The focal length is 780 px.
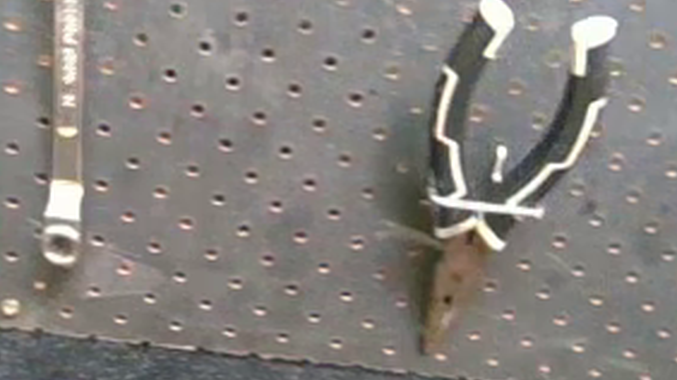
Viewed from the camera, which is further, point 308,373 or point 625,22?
point 308,373

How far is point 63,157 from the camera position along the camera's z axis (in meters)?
0.33

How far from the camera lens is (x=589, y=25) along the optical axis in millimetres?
287

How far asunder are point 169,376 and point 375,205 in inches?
4.80

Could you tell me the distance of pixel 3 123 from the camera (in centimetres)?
31.9

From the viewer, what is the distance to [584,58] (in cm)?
28.7

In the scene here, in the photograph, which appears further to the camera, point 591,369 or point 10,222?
point 591,369

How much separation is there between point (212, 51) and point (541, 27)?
0.13m

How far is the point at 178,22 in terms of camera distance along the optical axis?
314mm

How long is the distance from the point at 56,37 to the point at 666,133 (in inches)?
10.15

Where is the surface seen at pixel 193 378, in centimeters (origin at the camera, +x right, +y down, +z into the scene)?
(-6.7, 8.7, 34.8)

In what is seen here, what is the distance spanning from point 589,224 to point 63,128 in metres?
0.24

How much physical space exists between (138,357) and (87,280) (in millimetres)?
43

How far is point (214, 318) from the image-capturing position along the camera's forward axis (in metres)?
0.36

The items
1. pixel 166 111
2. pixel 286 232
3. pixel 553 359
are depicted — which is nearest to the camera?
pixel 166 111

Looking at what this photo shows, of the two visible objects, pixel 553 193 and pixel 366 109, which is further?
pixel 553 193

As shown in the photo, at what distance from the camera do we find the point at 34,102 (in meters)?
0.32

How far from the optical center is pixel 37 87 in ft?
1.04

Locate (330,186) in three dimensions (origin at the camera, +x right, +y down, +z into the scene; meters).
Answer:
(-0.005, -0.001, 0.346)

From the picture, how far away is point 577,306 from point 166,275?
0.19 metres

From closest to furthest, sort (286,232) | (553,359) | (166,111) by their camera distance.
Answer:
(166,111), (286,232), (553,359)

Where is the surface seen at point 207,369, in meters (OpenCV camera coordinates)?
(-0.062, 0.084, 0.356)

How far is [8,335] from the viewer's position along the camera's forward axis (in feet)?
1.14
